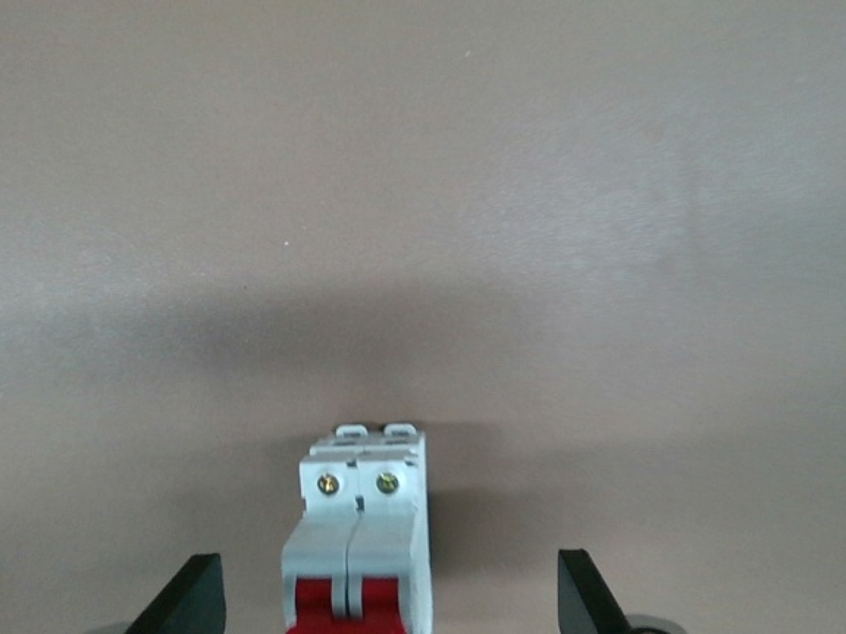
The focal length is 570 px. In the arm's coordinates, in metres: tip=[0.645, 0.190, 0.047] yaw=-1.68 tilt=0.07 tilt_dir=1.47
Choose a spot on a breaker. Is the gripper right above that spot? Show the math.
Breaker: at (356, 581)
Where the gripper would land: (390, 561)
Error right in the image ≈ -0.008 m
Error up in the image ≈ 0.000 m
Image right, in the arm's axes = (cos(yaw), sin(yaw)) = (cos(-1.68), sin(-1.68)) = (-0.109, -0.994)
Image up, in the arm's axes = (-sin(yaw), cos(yaw)) = (0.994, -0.109)
Move = error right · image right + error up · image up = -0.008 · (-0.109, -0.994) + 0.000 · (0.994, -0.109) = (0.001, 0.008) m
Goal = tip + move = (0.645, 0.190) + (0.001, 0.008) = (0.646, 0.198) m
Distance to move = √(0.001² + 0.008²) = 0.008 m
Lined up (within 0.02 m)? 0.008 < 0.02, so yes
